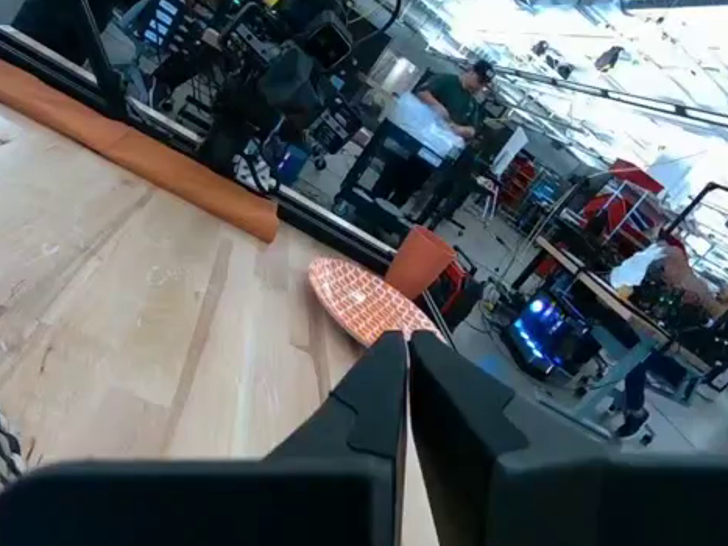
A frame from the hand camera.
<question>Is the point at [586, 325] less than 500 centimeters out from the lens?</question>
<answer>Yep</answer>
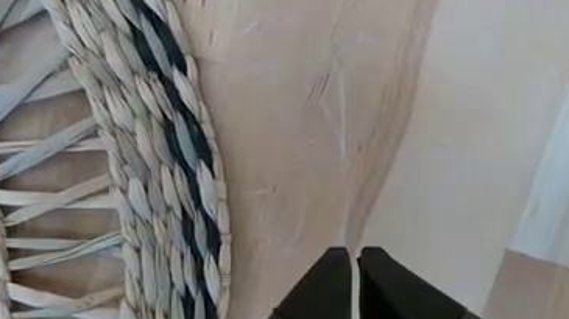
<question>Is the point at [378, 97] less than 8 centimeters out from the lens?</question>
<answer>Nope</answer>
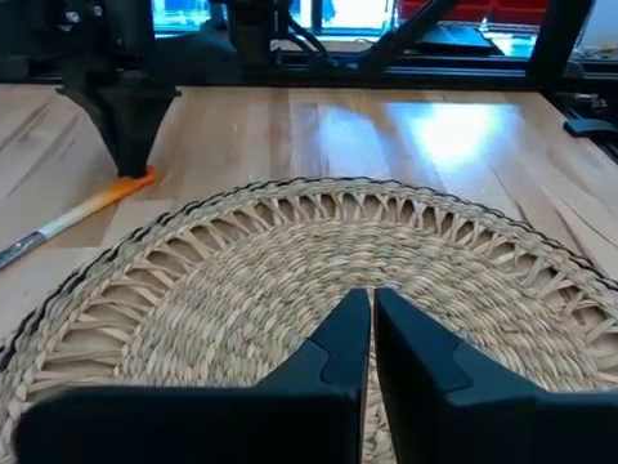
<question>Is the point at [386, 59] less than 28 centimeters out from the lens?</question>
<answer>Nope</answer>
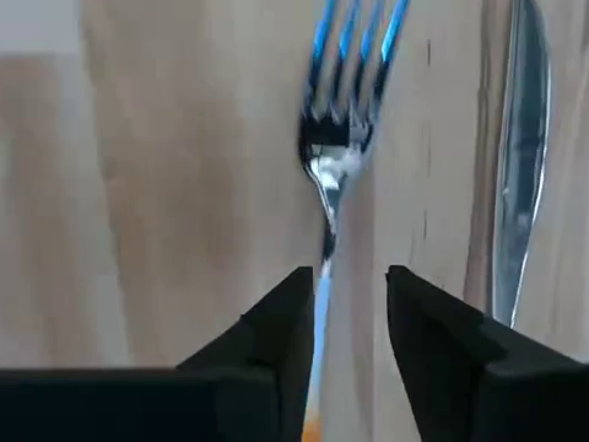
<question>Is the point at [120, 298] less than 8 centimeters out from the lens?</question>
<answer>Nope</answer>
